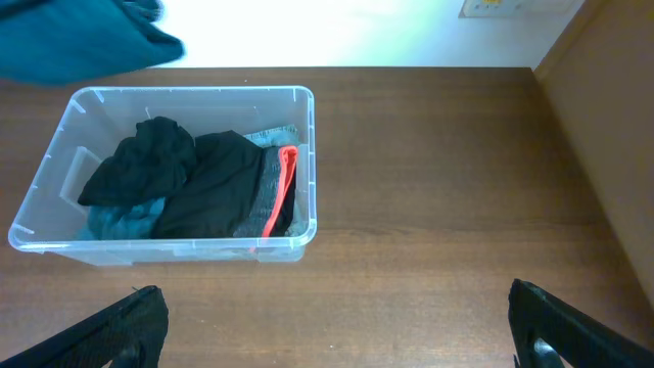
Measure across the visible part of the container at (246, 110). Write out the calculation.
Physical size ≈ 38.7 cm
Edges: (34, 176), (314, 175)
Apparent size = √((314 - 34)² + (176 - 175)²) = 280 px
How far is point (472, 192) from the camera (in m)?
0.622
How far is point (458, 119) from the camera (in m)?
0.716
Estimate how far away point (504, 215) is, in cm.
60.1
